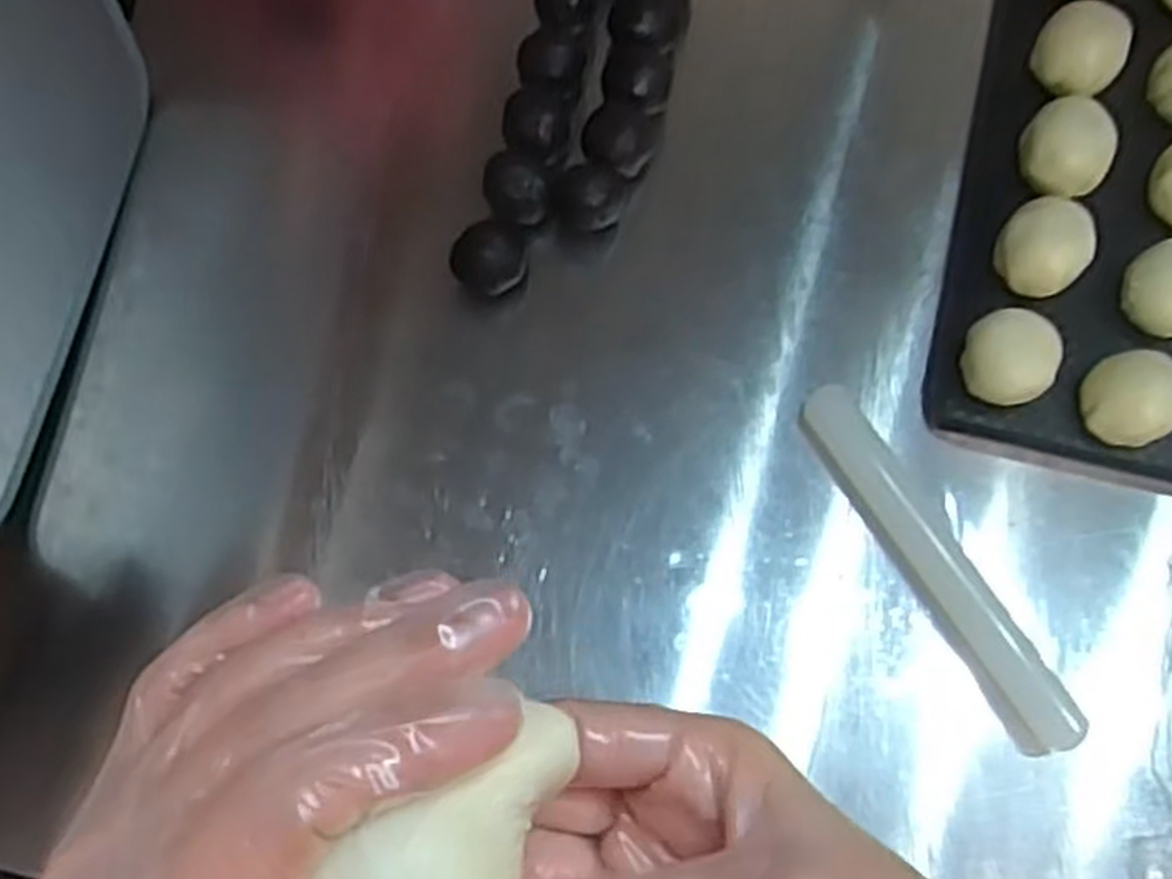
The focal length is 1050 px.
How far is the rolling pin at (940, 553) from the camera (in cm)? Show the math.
Edges: (816, 390), (1065, 751)
Actual span ≈ 23.3 cm
Span in the image = √((1065 - 816)² + (751 - 390)²) = 439 px
Depth = focal length · actual span / span in the image = 1050 · 23.3 / 439 = 55.7 cm
